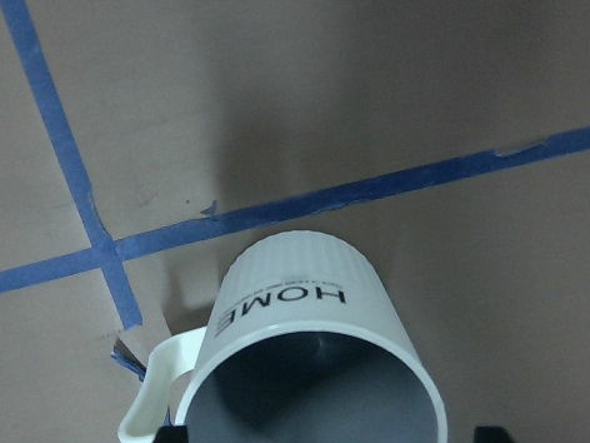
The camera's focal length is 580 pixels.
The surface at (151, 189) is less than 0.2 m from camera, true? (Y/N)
N

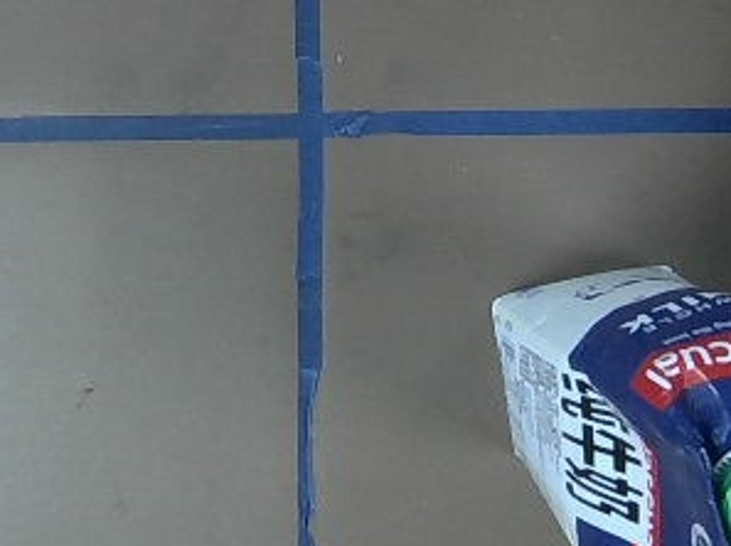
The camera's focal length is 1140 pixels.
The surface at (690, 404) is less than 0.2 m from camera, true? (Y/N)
N

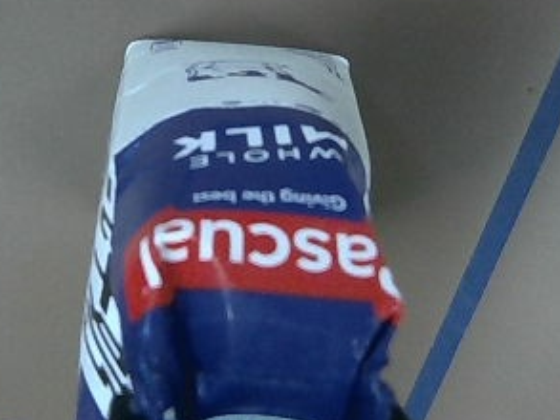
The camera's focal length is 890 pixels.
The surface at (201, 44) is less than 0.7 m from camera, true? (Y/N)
Y

